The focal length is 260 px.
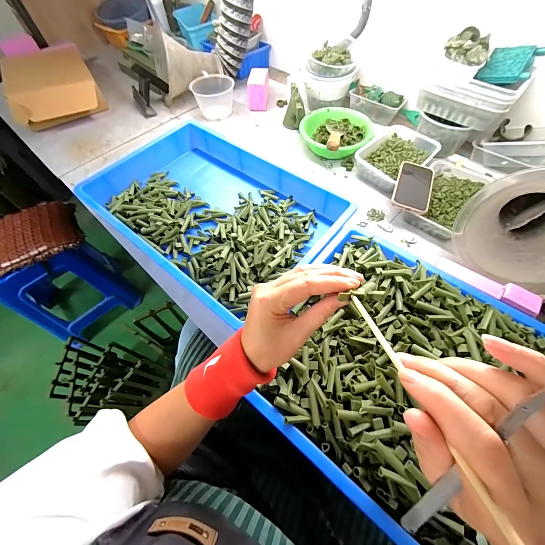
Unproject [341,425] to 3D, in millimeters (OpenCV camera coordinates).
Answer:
(91, 202, 339)

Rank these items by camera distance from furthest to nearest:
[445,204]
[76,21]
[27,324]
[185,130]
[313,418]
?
[27,324] > [76,21] > [185,130] > [445,204] > [313,418]

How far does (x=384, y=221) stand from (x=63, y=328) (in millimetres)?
1348

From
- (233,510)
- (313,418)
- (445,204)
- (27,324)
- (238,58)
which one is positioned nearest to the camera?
(233,510)

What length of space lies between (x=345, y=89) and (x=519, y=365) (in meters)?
0.968

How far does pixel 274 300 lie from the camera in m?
0.232

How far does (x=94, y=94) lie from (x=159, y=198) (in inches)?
23.13

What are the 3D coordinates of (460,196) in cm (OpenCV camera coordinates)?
(44.7, -18.0, 61.1)

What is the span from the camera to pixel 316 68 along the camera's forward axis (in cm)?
76.3

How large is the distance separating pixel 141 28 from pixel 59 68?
0.381 metres

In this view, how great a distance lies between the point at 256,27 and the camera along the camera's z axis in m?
0.991

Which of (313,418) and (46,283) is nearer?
(313,418)

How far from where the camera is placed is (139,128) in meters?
0.876

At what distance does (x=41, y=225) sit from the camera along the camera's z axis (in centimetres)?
95.3

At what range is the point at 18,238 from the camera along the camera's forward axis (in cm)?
91.5

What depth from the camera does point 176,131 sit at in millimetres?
727

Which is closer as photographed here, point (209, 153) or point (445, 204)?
point (445, 204)

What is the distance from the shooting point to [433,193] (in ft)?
2.067

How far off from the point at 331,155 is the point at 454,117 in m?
0.315

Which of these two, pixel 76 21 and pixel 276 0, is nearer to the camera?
pixel 276 0

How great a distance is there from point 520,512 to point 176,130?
88.5 centimetres

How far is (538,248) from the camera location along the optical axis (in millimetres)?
521

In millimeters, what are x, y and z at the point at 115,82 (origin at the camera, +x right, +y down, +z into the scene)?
(-633, -766, 1035)
